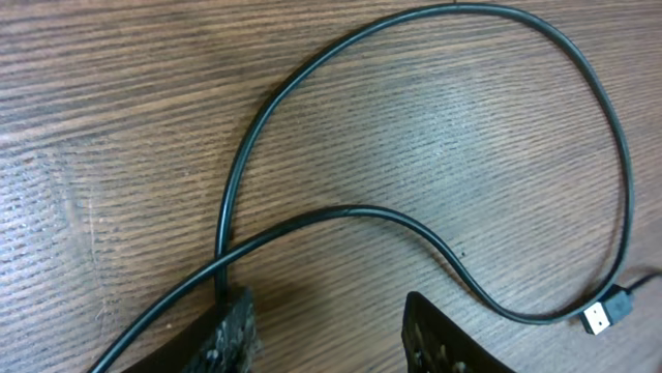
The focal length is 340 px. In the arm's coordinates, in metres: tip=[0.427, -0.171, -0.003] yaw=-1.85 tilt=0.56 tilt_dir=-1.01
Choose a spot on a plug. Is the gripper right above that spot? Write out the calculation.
Plug: pixel (610, 310)
Going straight down, the gripper lands at: (311, 290)
Offset right in the image ≈ 0.159 m
Offset up in the image ≈ -0.031 m
Image right, in the arm's axes = (cos(yaw), sin(yaw)) = (cos(-1.85), sin(-1.85)) = (-0.276, -0.961)
Image up, in the arm's axes = (-sin(yaw), cos(yaw)) = (0.961, -0.276)
Move = offset right · image right + offset up · image up = 0.159 · (-0.276, -0.961) + (-0.031) · (0.961, -0.276) = (-0.074, -0.144) m
Target = tip + move = (0.427, -0.171) + (-0.074, -0.144) = (0.353, -0.315) m
Distance to move = √((-0.074)² + (-0.144)²) = 0.162 m
Lined up (within 0.02 m)? 0.162 ≥ 0.02, so no
